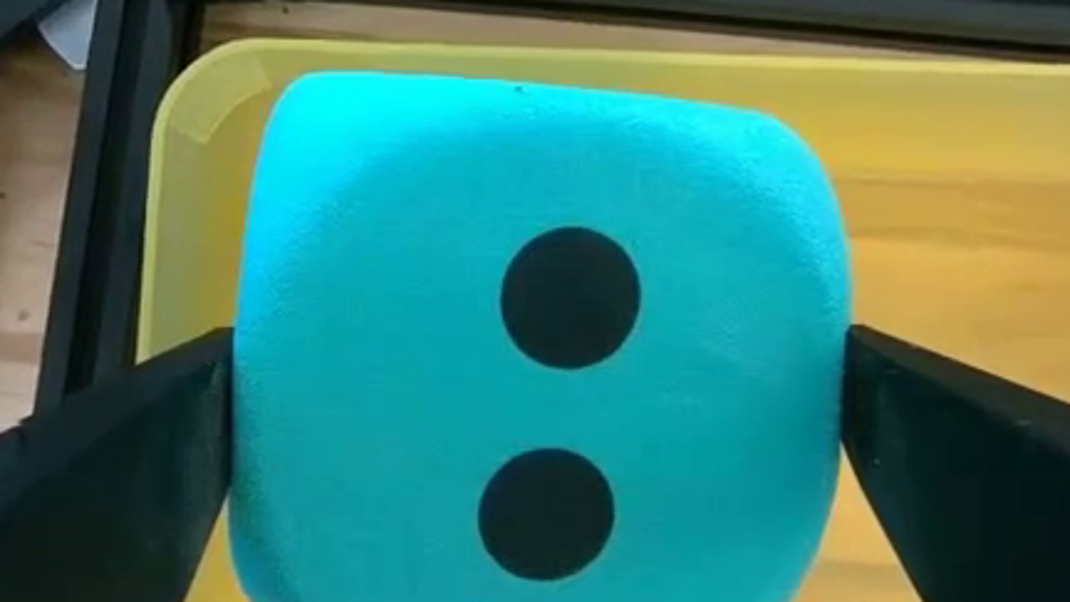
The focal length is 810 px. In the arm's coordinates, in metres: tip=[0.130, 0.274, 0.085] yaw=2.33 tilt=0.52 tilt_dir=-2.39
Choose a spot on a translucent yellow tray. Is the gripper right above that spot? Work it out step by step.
Translucent yellow tray: pixel (1048, 182)
Where the gripper would land: (544, 354)
Offset right in the image ≈ 0.144 m
Offset up in the image ≈ 0.046 m
Image right, in the arm's axes = (cos(yaw), sin(yaw)) = (cos(2.33), sin(2.33)) = (-0.688, 0.725)
Image up, in the arm's axes = (-sin(yaw), cos(yaw)) = (-0.725, -0.688)
Move = offset right × image right + offset up × image up = 0.144 × (-0.688, 0.725) + 0.046 × (-0.725, -0.688) = (-0.132, 0.073) m
Goal = tip + move = (0.130, 0.274) + (-0.132, 0.073) = (-0.002, 0.347) m
Length of the move = √((-0.132)² + 0.073²) = 0.151 m
Lined up (within 0.02 m)? 0.151 ≥ 0.02, so no
